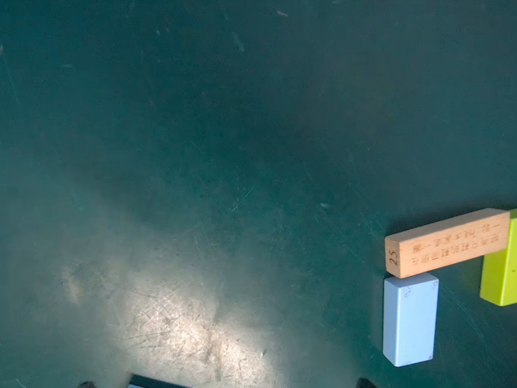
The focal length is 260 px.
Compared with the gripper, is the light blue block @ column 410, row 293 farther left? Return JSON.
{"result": false}
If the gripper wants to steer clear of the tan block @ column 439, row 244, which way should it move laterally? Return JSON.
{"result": "left"}
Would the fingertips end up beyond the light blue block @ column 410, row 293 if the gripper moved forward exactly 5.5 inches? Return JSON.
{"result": true}
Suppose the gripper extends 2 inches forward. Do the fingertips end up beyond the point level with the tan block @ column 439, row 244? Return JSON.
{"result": false}
